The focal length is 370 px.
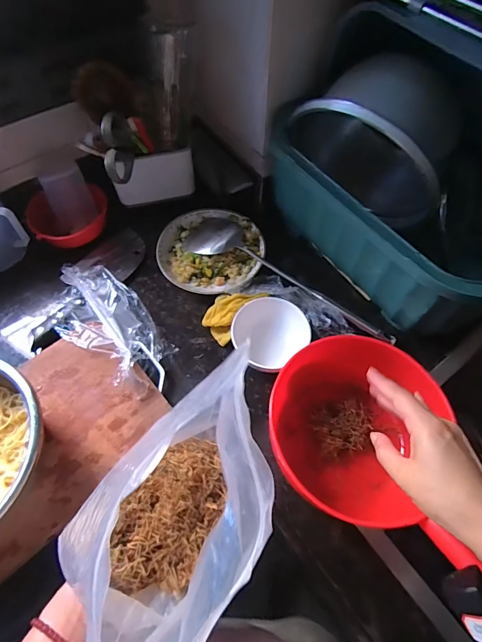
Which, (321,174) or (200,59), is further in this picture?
(200,59)

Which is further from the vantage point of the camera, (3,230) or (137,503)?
(3,230)

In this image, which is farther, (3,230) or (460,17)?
(3,230)

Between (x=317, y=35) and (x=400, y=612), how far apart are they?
72.3 centimetres

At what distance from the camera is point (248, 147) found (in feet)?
2.179

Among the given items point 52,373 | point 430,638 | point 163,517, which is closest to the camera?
point 163,517

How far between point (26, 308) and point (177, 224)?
296 millimetres

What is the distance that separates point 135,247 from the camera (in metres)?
0.654

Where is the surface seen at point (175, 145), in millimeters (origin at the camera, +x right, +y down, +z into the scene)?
(-108, -289, 603)

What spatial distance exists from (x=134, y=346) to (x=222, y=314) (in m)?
0.138

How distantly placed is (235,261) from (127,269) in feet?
0.627

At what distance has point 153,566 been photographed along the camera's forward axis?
29.0 cm

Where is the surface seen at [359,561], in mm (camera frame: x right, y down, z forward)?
(143, 289, 441)

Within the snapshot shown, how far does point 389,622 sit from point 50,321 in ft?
1.955

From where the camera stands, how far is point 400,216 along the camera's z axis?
1.927ft

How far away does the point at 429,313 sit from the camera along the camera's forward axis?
48.0 cm

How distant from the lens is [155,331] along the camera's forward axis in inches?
22.33

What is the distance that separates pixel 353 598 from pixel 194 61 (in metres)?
0.734

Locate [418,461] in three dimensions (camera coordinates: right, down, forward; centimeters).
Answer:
(13.9, 10.9, 28.6)

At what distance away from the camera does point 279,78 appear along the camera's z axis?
0.534m

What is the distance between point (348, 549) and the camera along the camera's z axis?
0.444 meters

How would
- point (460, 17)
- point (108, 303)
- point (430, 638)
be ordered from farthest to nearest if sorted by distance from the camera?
point (108, 303), point (430, 638), point (460, 17)

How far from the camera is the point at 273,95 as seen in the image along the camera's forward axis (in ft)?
1.818
